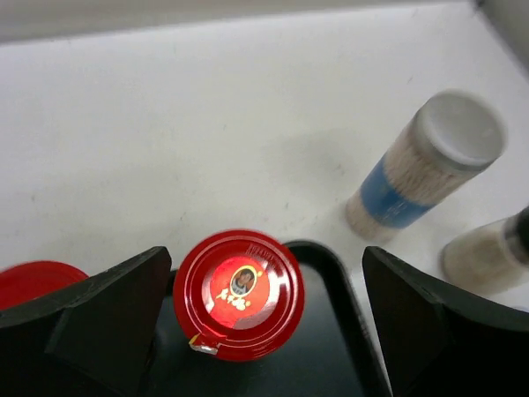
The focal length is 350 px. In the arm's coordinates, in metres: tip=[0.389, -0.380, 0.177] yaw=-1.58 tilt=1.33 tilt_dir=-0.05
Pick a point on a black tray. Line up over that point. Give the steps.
Black tray: pixel (331, 362)
Going straight down, the gripper lands at: (257, 273)
Error right in the image ≈ 0.080 m
Error up in the image ≈ -0.035 m
Image right, in the arm's axes = (cos(yaw), sin(yaw)) = (cos(-1.58), sin(-1.58)) = (-0.009, -1.000)
Image up, in the arm's axes = (-sin(yaw), cos(yaw)) = (1.000, -0.009)
Move = error right × image right + error up × image up = 0.080 × (-0.009, -1.000) + (-0.035) × (1.000, -0.009) = (-0.036, -0.080) m
Target = tip + move = (0.389, -0.380) + (-0.036, -0.080) = (0.353, -0.460) m
Length of the move = √((-0.036)² + (-0.080)²) = 0.088 m
Already lined up (within 0.02 m)? 0.088 ≥ 0.02, so no
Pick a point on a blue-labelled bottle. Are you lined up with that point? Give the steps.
Blue-labelled bottle: pixel (428, 168)
Going straight down, the gripper lands at: (257, 273)
Error right in the image ≈ 0.113 m
Error up in the image ≈ 0.077 m
Image right, in the arm's axes = (cos(yaw), sin(yaw)) = (cos(-1.58), sin(-1.58)) = (-0.009, -1.000)
Image up, in the arm's axes = (-sin(yaw), cos(yaw)) = (1.000, -0.009)
Move = error right × image right + error up × image up = 0.113 × (-0.009, -1.000) + 0.077 × (1.000, -0.009) = (0.076, -0.114) m
Target = tip + move = (0.389, -0.380) + (0.076, -0.114) = (0.465, -0.494) m
Length of the move = √(0.076² + (-0.114)²) = 0.137 m
Lined up (within 0.02 m)? 0.137 ≥ 0.02, so no
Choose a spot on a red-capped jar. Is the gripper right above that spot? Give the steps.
Red-capped jar: pixel (239, 294)
Going straight down, the gripper lands at: (257, 273)
Error right in the image ≈ -0.008 m
Error up in the image ≈ -0.011 m
Image right, in the arm's axes = (cos(yaw), sin(yaw)) = (cos(-1.58), sin(-1.58)) = (-0.009, -1.000)
Image up, in the arm's axes = (-sin(yaw), cos(yaw)) = (1.000, -0.009)
Move = error right × image right + error up × image up = -0.008 × (-0.009, -1.000) + (-0.011) × (1.000, -0.009) = (-0.011, 0.008) m
Target = tip + move = (0.389, -0.380) + (-0.011, 0.008) = (0.378, -0.372) m
Length of the move = √((-0.011)² + 0.008²) = 0.014 m
Lined up (within 0.02 m)? 0.014 < 0.02, so yes
